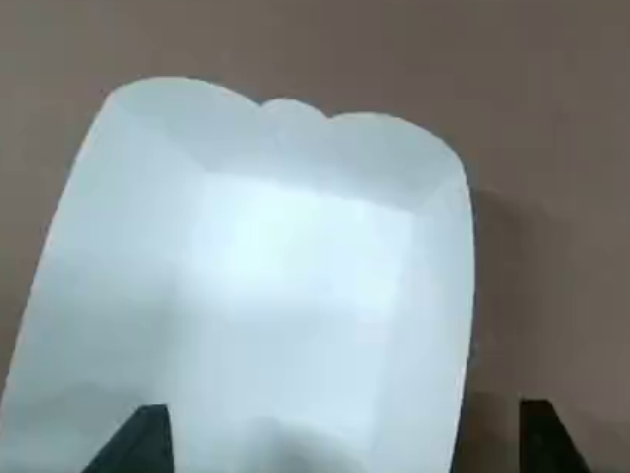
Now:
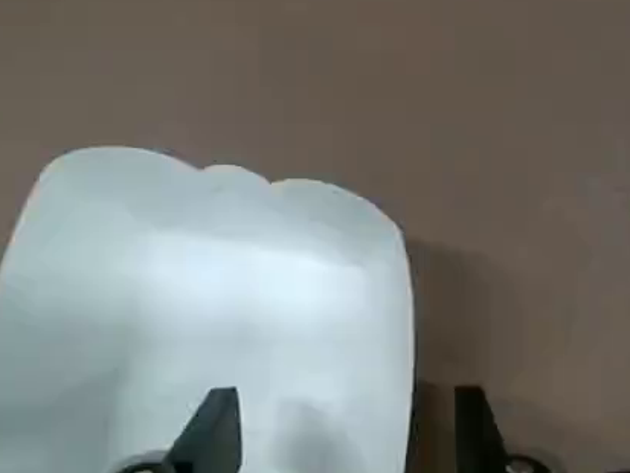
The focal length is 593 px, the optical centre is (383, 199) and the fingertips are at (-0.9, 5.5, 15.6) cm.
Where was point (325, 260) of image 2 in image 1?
[383, 206]
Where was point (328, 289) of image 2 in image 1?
[384, 244]
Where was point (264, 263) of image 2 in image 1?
[316, 211]
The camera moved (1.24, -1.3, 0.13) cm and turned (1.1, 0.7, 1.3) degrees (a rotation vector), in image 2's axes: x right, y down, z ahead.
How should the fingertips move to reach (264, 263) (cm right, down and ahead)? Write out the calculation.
Same point in image 1: (316, 211)
Lens distortion: small
Corrected for the turn = (316, 211) rotated by (-1.1, -0.7, -1.3) degrees = (309, 224)
Parallax in x = 309 - 264 = 45 px
Pixels from centre = 309 - 383 = -74 px
Depth = (focal length * move right - pixels from centre * move ahead) / parallax = (593 * 1.24 - (-74) * 0.13) / 45 = (735.32 - (-9.62)) / 45 = 744.94 / 45 = 16.6 cm
Right of the camera = (x - centre x) * depth / focal length = (264 - 383) * 16.6 / 593 = -3.3 cm
Down from the camera = (y - centre y) * depth / focal length = (263 - 199) * 16.6 / 593 = 1.8 cm
Offset = (right, down, depth) - fingertips = (-3.3, 1.8, 16.6) - (-0.9, 5.5, 15.6) = (-2.4, -3.7, 1.0) cm
Between the fingers? no
